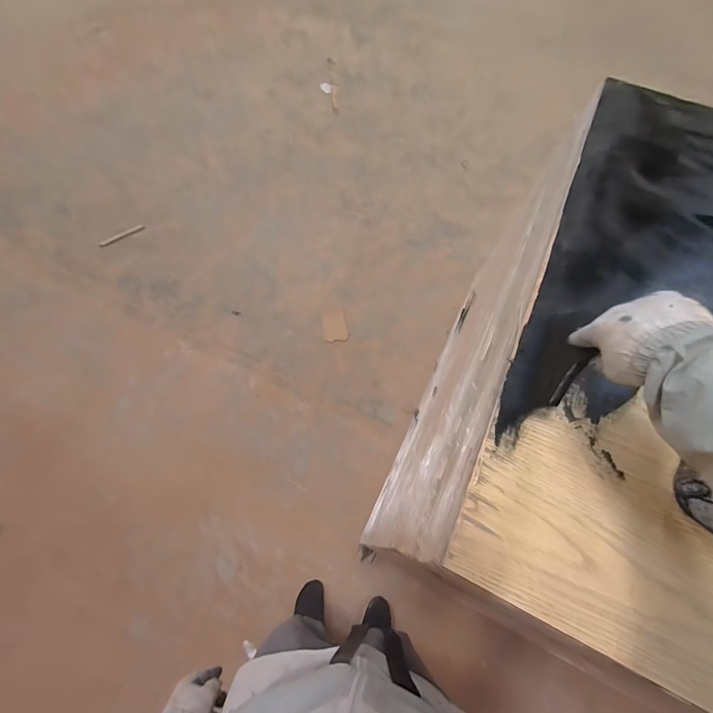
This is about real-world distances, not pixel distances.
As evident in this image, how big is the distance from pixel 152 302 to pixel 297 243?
2.436 ft

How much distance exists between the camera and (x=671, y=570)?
0.440m

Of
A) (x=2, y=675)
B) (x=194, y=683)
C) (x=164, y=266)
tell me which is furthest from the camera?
(x=164, y=266)

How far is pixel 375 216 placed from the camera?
6.272 feet

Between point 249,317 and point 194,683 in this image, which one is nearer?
point 194,683

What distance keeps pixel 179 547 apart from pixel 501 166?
2.556 meters

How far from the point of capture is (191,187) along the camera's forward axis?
1.912 metres

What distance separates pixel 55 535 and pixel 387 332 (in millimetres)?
1464

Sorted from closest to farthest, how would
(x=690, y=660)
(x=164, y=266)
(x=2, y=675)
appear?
(x=690, y=660)
(x=2, y=675)
(x=164, y=266)

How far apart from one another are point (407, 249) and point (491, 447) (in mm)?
1506

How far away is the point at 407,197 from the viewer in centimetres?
196.2

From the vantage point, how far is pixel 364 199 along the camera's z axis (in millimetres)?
1949

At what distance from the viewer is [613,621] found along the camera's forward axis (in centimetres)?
41.2

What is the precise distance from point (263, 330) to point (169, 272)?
531 millimetres

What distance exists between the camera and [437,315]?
1.669 metres

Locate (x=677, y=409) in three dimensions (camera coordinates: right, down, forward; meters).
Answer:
(0.291, 0.048, 0.323)

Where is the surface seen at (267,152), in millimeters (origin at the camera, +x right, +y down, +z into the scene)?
(-515, -1183, 2069)

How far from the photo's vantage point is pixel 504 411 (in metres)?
0.510

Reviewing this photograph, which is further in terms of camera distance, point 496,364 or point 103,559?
point 103,559

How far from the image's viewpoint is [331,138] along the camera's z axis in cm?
201.7

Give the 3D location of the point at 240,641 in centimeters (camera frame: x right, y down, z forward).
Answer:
(-36.8, 90.6, 113.1)

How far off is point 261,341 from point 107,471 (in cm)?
76.9

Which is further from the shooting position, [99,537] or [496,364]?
[99,537]
